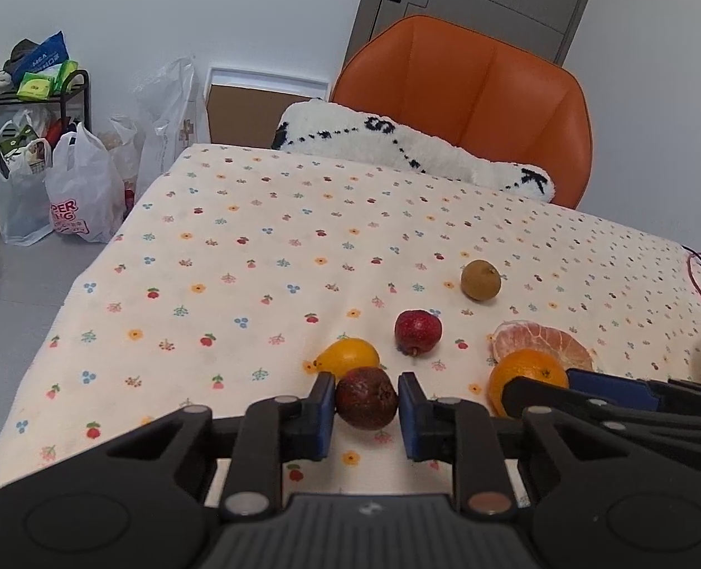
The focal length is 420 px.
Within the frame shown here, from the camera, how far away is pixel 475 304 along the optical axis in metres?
0.267

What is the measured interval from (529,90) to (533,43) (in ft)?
3.443

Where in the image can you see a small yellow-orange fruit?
(349, 356)

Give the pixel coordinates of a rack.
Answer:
[30, 98]

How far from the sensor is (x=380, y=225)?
30.9 centimetres

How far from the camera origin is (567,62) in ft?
4.545

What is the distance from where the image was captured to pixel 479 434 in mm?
85

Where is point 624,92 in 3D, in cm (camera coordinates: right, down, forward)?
(94.4, -67.0, 109.5)

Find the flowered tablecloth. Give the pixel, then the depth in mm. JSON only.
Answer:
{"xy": [241, 257], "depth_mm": 247}

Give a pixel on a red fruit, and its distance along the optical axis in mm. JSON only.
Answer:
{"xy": [417, 331], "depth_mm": 210}

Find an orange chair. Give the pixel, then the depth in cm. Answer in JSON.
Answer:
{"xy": [475, 101], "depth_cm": 69.7}

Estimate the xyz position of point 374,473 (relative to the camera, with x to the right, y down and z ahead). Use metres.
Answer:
(0.010, 0.080, 0.162)

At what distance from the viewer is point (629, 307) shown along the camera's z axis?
1.047 ft

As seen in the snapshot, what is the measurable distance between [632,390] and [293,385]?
0.164m

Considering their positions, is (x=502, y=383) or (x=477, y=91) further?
(x=477, y=91)

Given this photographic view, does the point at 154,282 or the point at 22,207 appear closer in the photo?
the point at 154,282

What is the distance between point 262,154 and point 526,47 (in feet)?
5.061

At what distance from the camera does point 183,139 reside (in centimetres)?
125.3

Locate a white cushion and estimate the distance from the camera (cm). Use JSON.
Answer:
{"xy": [408, 146], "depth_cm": 63.7}

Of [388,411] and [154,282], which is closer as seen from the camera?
[388,411]

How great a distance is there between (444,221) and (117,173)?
47.69 inches

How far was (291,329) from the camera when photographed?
0.213 m

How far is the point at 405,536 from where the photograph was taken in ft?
0.171
